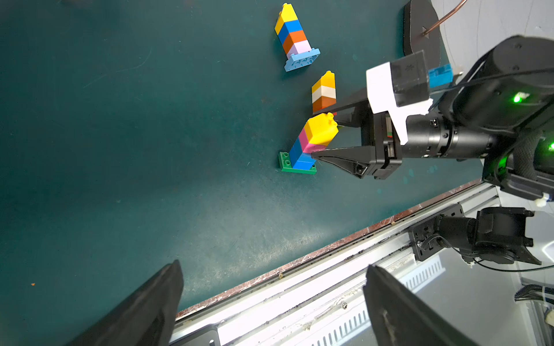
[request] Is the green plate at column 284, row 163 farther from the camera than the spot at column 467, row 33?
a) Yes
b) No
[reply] b
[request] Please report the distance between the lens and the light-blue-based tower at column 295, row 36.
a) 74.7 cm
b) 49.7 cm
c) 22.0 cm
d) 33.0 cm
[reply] d
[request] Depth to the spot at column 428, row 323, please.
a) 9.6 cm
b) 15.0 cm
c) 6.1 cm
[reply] c
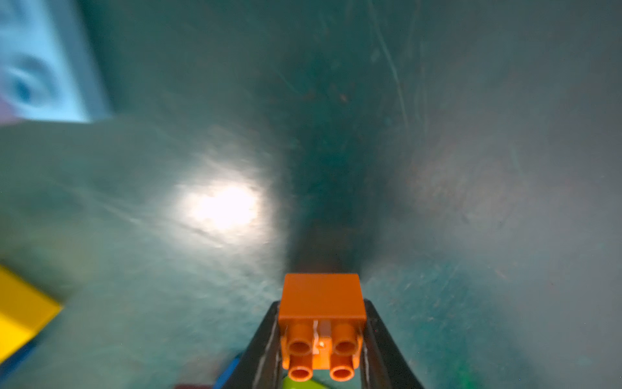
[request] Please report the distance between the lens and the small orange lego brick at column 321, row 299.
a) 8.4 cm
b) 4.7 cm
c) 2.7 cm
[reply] a
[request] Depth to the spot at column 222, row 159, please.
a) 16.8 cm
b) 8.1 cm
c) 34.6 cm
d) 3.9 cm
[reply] b
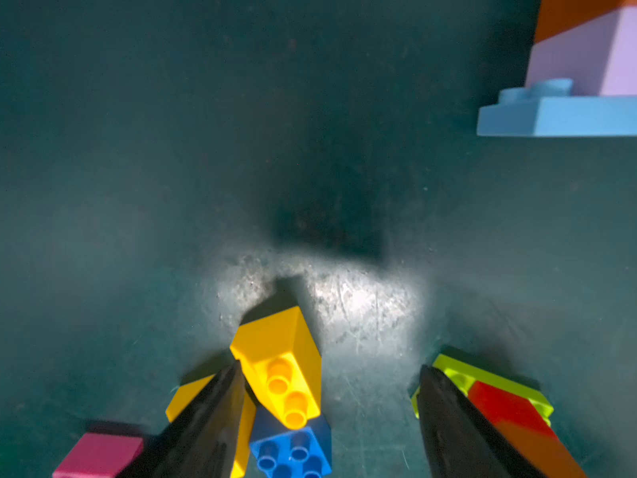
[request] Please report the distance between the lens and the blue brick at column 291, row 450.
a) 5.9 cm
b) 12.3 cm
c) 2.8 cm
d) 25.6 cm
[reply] b
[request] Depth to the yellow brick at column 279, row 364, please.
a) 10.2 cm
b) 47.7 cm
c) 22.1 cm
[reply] a
